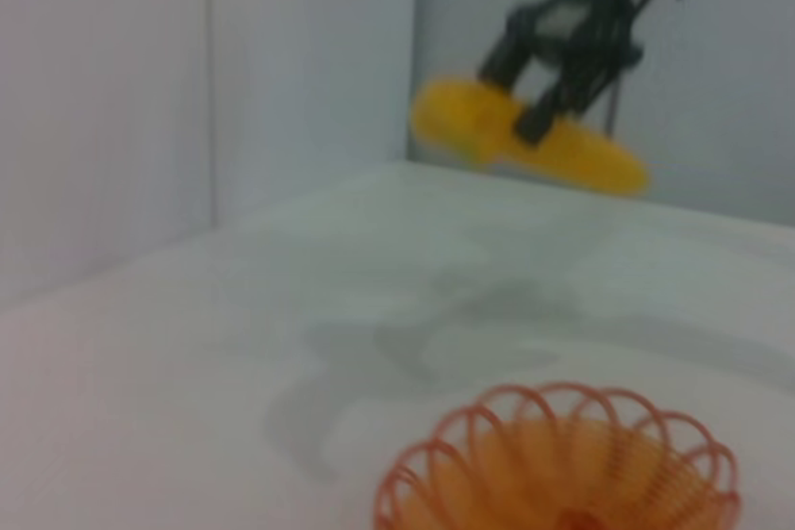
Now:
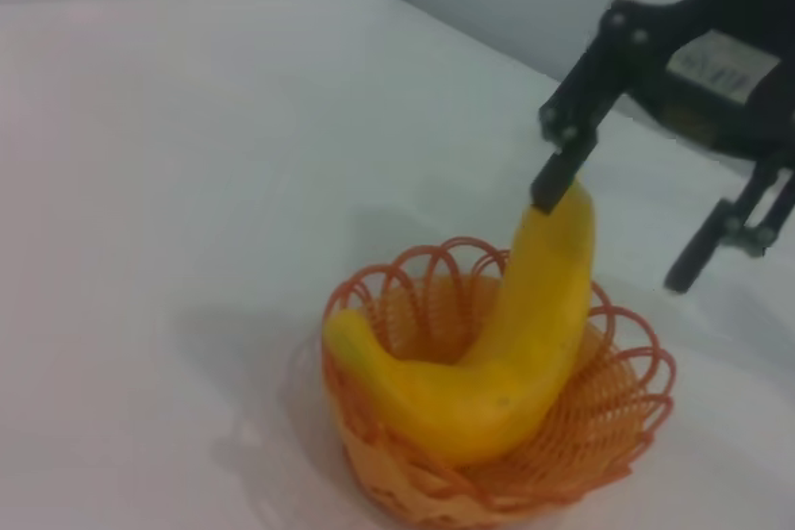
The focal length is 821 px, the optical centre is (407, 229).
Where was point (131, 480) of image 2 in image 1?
out of view
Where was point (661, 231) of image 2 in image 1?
[717, 310]
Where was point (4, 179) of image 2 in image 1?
[78, 456]
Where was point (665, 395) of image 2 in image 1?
[737, 494]
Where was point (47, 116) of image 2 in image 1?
[108, 383]
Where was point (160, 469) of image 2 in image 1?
out of view
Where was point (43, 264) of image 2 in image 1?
[124, 529]
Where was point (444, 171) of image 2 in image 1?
[484, 316]
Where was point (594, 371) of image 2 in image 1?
[666, 485]
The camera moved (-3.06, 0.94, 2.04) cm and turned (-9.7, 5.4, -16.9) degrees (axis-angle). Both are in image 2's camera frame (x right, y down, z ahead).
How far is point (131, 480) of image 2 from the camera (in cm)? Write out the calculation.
Same point in image 1: out of view, so can't triangulate
Estimated depth ≈ 25.9 cm
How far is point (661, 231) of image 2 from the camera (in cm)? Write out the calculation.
Same point in image 1: (717, 310)
Lens distortion: small
With the camera's turn undone = (717, 310) rotated by (9.7, -5.4, 16.9) degrees = (614, 244)
Parallax in x = 614 - 661 = -47 px
Pixels from centre = 614 - 407 = 207 px
Depth = (focal length · move right - pixels from centre · move ahead) / parallax = (821 · (-3.06) - 207 · 2.04) / (-47) = (-2512.26 - 422.28) / (-47) = -2934.54 / (-47) = 62.4 cm
